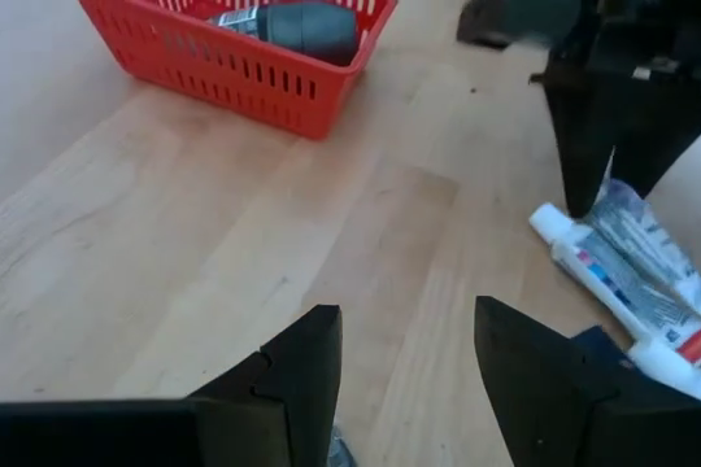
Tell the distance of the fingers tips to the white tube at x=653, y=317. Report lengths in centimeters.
14.5 cm
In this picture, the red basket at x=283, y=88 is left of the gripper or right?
left
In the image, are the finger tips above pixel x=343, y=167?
no
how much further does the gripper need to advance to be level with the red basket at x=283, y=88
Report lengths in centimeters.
13.1 cm
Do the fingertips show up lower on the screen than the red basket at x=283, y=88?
yes
